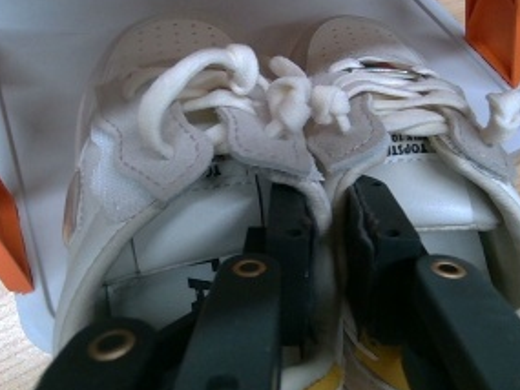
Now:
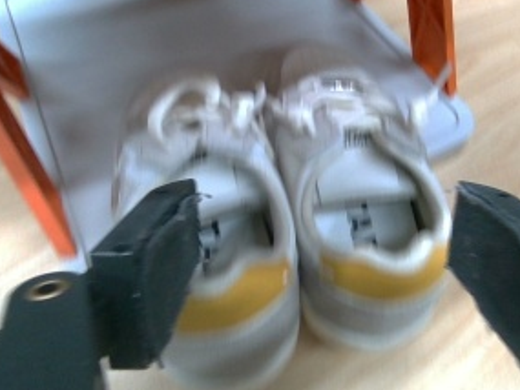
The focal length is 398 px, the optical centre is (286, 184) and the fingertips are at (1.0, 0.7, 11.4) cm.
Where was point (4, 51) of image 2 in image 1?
out of view
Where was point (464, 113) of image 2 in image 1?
out of view
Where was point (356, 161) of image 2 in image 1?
[409, 173]
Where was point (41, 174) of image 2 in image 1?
out of view
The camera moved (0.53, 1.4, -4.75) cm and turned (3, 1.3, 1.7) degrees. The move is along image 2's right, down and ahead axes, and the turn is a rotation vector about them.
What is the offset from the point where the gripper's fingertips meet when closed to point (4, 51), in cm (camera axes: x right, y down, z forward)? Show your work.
Same point in image 1: out of view, so can't triangulate
Depth by eye ≈ 21.4 cm
Right of the camera ≈ -15.4 cm
Down from the camera ≈ -7.2 cm
Offset = (right, down, depth) - fingertips = (-15.4, -7.2, 21.4) - (1.0, 0.7, 11.4) = (-16.4, -7.9, 10.0) cm
Would closing now pinch that exact spot? no
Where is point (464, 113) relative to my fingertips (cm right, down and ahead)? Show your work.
Same point in image 1: out of view, so can't triangulate
Depth by eye ≈ 24.5 cm
Right of the camera = (x - centre x) * depth / focal length = (464 - 286) * 24.5 / 398 = 11.0 cm
Down from the camera = (y - centre y) * depth / focal length = (113 - 184) * 24.5 / 398 = -4.4 cm
Offset = (right, down, depth) - fingertips = (11.0, -4.4, 24.5) - (1.0, 0.7, 11.4) = (10.0, -5.1, 13.1) cm
Would closing now pinch that exact spot? no
